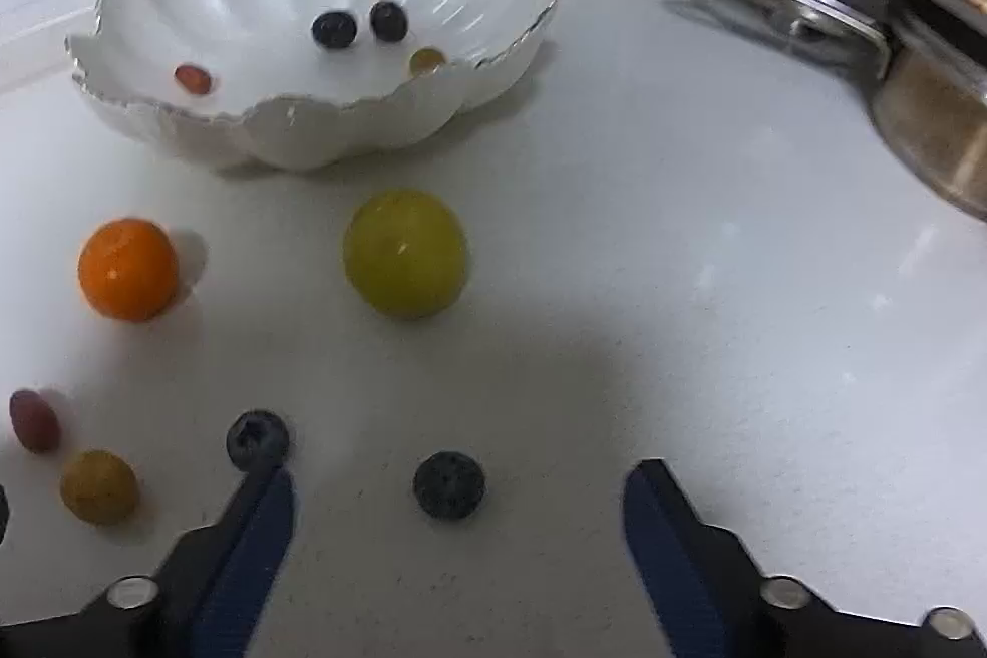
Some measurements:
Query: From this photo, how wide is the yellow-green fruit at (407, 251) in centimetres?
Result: 5 cm.
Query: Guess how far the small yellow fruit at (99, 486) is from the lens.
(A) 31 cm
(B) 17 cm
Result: (B)
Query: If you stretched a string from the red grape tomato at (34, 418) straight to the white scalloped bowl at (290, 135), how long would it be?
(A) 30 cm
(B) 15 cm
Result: (B)
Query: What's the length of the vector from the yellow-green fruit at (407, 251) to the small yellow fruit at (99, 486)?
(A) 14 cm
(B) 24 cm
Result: (A)
